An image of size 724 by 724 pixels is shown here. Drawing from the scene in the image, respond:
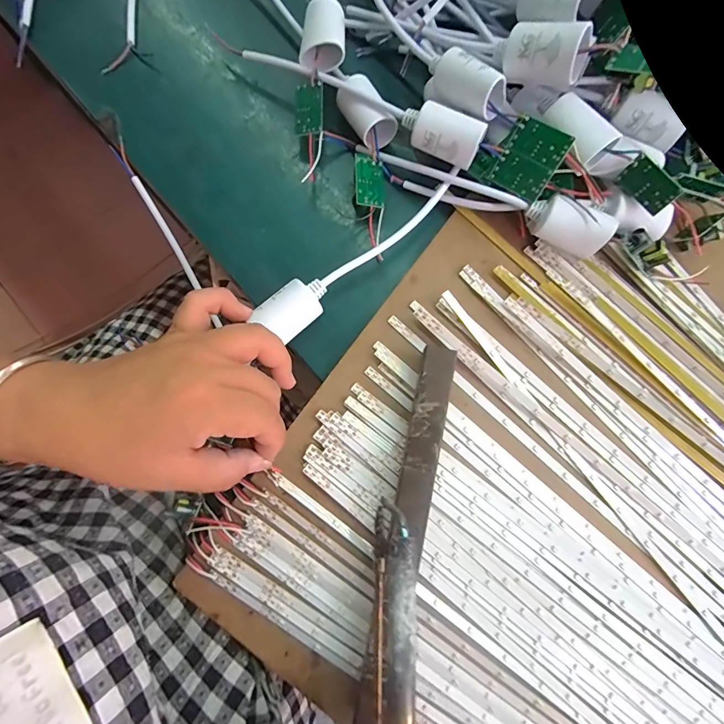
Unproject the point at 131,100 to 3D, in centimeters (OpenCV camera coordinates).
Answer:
(-17.8, -20.2, 30.6)

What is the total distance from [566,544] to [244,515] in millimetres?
203

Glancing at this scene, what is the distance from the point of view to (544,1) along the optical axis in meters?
0.252

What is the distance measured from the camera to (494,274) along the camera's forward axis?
0.277 meters

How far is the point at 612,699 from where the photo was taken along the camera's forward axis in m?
0.234

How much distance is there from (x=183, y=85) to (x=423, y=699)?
45.5 centimetres

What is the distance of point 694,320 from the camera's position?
0.903 feet

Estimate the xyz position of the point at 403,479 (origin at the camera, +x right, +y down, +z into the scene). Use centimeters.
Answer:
(2.5, 7.0, 23.6)

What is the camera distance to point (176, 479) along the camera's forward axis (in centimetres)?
20.2

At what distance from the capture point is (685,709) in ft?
0.766

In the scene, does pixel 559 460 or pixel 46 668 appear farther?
pixel 559 460

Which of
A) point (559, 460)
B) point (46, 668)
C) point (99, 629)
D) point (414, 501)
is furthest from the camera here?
point (559, 460)

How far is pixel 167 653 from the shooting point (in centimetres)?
23.1

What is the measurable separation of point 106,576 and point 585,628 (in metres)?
0.271

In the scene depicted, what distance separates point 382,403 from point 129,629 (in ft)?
0.573

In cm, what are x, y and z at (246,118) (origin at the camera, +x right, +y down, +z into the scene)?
(-8.7, -18.4, 29.9)

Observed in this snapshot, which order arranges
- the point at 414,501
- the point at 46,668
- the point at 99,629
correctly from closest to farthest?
the point at 46,668, the point at 99,629, the point at 414,501

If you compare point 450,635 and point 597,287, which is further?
point 597,287

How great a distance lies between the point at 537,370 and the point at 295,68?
0.270m

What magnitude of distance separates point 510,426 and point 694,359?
13.9cm

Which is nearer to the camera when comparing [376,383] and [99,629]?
[99,629]

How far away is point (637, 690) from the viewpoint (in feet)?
0.770

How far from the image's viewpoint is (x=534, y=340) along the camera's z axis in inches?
10.70
